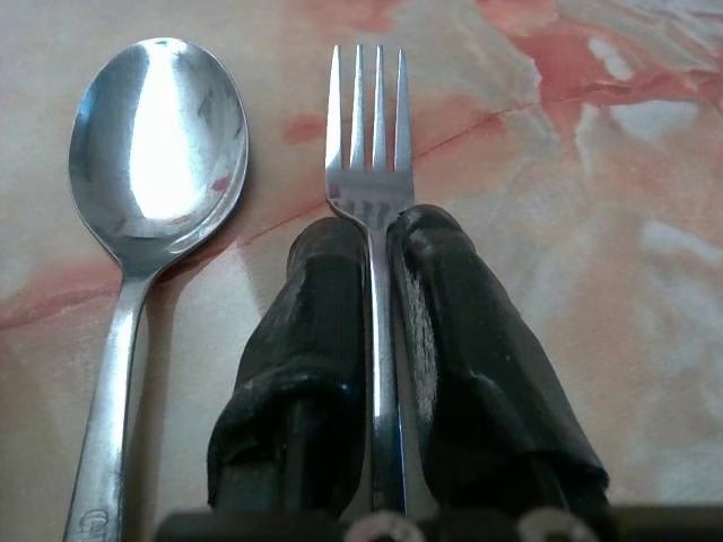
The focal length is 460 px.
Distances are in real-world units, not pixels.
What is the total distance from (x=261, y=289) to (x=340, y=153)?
2.01 inches

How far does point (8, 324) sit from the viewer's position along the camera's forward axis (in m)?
0.096

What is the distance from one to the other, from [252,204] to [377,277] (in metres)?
0.038

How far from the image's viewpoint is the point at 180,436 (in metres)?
0.086

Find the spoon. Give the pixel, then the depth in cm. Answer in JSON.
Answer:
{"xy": [158, 147], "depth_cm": 10.8}

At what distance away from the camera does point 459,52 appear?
0.558ft

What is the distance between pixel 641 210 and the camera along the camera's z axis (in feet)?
0.446

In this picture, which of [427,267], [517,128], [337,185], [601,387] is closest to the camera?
[427,267]

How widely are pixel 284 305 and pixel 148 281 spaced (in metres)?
0.036

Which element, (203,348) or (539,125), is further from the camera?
(539,125)

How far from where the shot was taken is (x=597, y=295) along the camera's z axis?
11.6 centimetres

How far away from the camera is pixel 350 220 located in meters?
0.120

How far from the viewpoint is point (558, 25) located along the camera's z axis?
0.605 ft

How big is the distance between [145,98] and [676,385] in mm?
143

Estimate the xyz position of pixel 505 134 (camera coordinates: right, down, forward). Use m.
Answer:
(0.046, -0.043, 0.147)

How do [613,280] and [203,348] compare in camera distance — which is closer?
[203,348]

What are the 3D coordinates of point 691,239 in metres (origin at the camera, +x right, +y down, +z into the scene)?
(0.096, -0.008, 0.132)

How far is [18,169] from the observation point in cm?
11.6
